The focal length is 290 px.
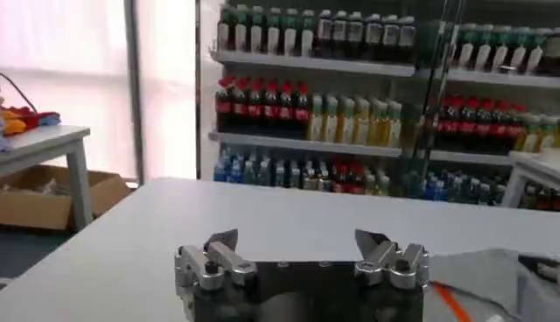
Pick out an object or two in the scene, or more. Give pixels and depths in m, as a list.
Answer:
- shirt [490, 267]: 0.395 m

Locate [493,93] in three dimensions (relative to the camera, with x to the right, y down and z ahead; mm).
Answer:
(1172, -393, 1574)

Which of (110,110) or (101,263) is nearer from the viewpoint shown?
(101,263)

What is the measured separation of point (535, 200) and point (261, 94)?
141.3 centimetres

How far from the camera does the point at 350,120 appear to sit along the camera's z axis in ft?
4.313

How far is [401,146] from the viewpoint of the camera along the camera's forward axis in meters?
1.336

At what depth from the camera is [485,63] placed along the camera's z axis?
4.164ft

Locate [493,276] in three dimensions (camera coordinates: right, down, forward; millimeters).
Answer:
(281, 147, 377)

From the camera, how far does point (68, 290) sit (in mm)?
304

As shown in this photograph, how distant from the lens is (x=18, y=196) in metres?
1.648

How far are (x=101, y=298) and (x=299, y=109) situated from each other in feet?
3.688

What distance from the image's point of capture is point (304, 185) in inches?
54.96

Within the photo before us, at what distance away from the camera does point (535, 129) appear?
1.308 m

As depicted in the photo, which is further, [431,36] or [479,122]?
[479,122]

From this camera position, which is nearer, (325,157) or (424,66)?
(424,66)

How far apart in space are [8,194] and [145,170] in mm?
745

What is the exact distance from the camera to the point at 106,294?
0.302 meters

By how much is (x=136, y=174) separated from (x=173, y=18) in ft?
3.603
